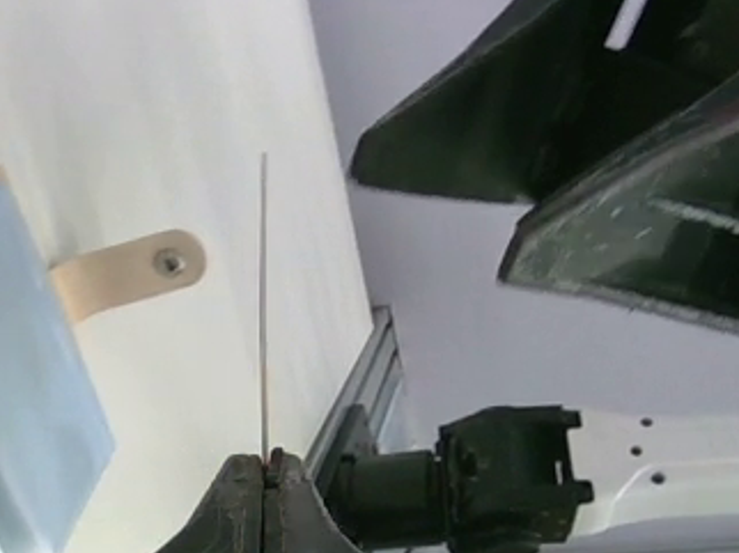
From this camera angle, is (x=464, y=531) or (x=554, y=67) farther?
(x=464, y=531)

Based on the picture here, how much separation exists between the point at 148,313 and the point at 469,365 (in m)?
0.567

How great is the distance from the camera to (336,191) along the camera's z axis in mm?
755

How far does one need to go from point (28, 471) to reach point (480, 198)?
15.1 cm

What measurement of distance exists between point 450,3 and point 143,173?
48.7 cm

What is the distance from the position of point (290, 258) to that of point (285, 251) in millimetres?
11

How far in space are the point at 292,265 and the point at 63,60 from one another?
27.9 centimetres

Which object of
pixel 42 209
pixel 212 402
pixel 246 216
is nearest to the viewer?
pixel 42 209

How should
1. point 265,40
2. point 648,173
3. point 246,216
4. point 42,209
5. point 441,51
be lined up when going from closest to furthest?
1. point 648,173
2. point 42,209
3. point 246,216
4. point 265,40
5. point 441,51

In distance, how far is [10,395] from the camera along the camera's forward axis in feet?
0.783

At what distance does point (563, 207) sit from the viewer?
19.5cm

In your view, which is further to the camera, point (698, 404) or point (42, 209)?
point (698, 404)

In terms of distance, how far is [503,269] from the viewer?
0.195 m

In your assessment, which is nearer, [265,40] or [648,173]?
[648,173]

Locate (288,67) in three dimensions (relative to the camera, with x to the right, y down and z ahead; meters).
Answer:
(-0.060, -0.149, 0.658)

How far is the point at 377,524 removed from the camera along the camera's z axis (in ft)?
1.825

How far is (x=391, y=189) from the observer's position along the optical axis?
24.4 centimetres

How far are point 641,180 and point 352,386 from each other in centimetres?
50.9

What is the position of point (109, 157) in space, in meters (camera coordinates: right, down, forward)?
(-0.104, -0.048, 0.355)

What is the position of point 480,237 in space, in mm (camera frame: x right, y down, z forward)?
(100, -34, 855)

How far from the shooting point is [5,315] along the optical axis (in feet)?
0.800

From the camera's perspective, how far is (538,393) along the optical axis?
89.2 centimetres

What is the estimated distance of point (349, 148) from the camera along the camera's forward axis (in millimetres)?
842
